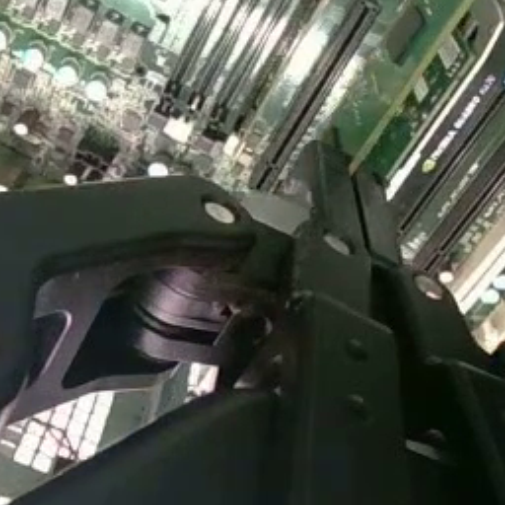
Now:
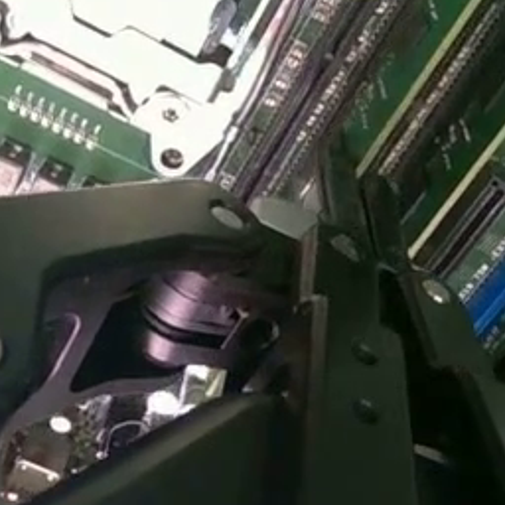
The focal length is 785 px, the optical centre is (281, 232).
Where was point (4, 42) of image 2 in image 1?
out of view
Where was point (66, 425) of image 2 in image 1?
hidden
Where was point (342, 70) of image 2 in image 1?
out of view
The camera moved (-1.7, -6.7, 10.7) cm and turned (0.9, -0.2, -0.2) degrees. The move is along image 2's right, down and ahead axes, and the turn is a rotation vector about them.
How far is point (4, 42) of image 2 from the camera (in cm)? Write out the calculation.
In image 1: out of view, so can't triangulate
Depth: about 16.8 cm
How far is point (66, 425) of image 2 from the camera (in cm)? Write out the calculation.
In image 1: hidden, so can't triangulate
Depth: about 22.6 cm
